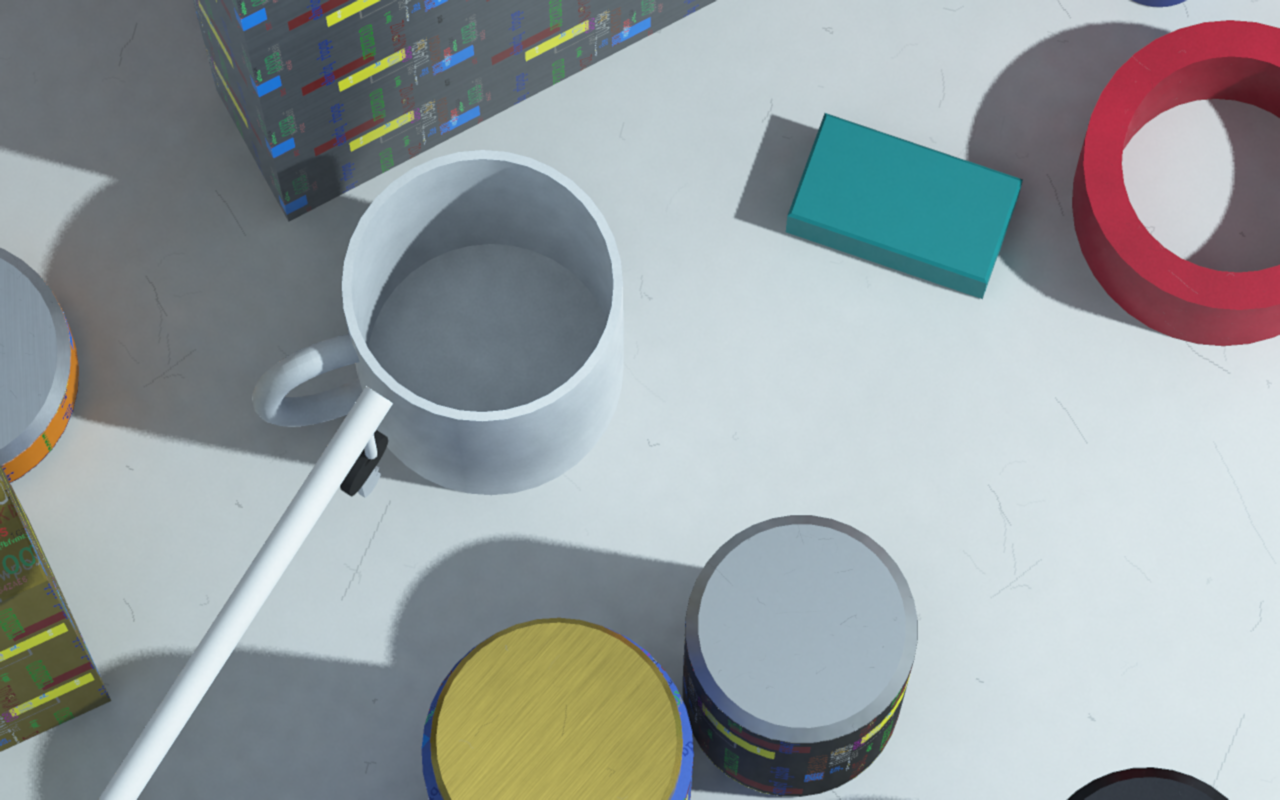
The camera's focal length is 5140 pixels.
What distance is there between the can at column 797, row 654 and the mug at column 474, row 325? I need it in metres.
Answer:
0.20 m
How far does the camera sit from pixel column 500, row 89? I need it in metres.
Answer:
1.76 m
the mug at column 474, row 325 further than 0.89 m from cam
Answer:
Yep
